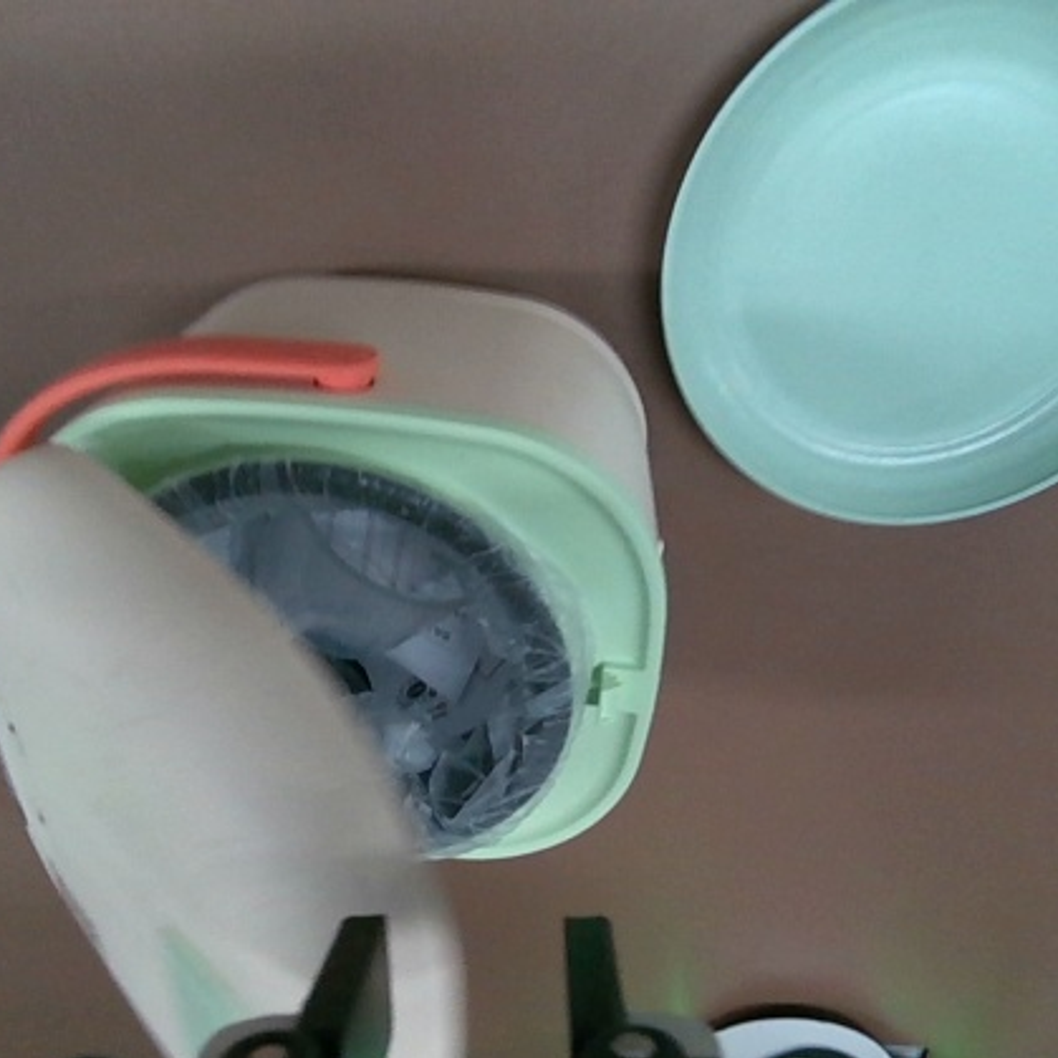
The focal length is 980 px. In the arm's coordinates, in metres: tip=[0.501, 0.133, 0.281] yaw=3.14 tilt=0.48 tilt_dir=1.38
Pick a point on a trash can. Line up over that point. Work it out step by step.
Trash can: at (483, 483)
Spot straight below the gripper: (551, 544)
Gap right in the image ≈ -0.017 m
Gap up in the image ≈ 0.017 m
Image right, in the arm's axes = (cos(yaw), sin(yaw)) = (cos(3.14), sin(3.14)) = (-1.000, 0.002)
Image up, in the arm's axes = (-sin(yaw), cos(yaw)) = (-0.002, -1.000)
Move = gap right × image right + gap up × image up = -0.017 × (-1.000, 0.002) + 0.017 × (-0.002, -1.000) = (0.017, -0.017) m
Goal = tip + move = (0.501, 0.133) + (0.017, -0.017) = (0.518, 0.116) m
Distance to move = √(0.017² + (-0.017)²) = 0.024 m
Lined up already (within 0.02 m)? 0.024 ≥ 0.02, so no
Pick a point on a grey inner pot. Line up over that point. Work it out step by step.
Grey inner pot: at (407, 635)
Spot straight below the gripper: (551, 544)
Gap right in the image ≈ -0.043 m
Gap up in the image ≈ -0.035 m
Image right, in the arm's axes = (cos(yaw), sin(yaw)) = (cos(3.14), sin(3.14)) = (-1.000, 0.002)
Image up, in the arm's axes = (-sin(yaw), cos(yaw)) = (-0.002, -1.000)
Move = gap right × image right + gap up × image up = -0.043 × (-1.000, 0.002) + (-0.035) × (-0.002, -1.000) = (0.043, 0.035) m
Goal = tip + move = (0.501, 0.133) + (0.043, 0.035) = (0.544, 0.168) m
Distance to move = √(0.043² + 0.035²) = 0.055 m
Lined up already (within 0.02 m)? 0.055 ≥ 0.02, so no
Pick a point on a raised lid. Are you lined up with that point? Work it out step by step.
Raised lid: at (193, 786)
Spot straight below the gripper: (551, 544)
Gap right in the image ≈ -0.056 m
Gap up in the image ≈ 0.007 m, ignoring height (the point only appears below the landing spot because of the viewpoint)
Image right, in the arm's axes = (cos(yaw), sin(yaw)) = (cos(3.14), sin(3.14)) = (-1.000, 0.002)
Image up, in the arm's axes = (-sin(yaw), cos(yaw)) = (-0.002, -1.000)
Move = gap right × image right + gap up × image up = -0.056 × (-1.000, 0.002) + 0.007 × (-0.002, -1.000) = (0.056, -0.007) m
Goal = tip + move = (0.501, 0.133) + (0.056, -0.007) = (0.557, 0.126) m
Distance to move = √(0.056² + (-0.007)²) = 0.056 m
Lined up (within 0.02 m)? 0.056 ≥ 0.02, so no
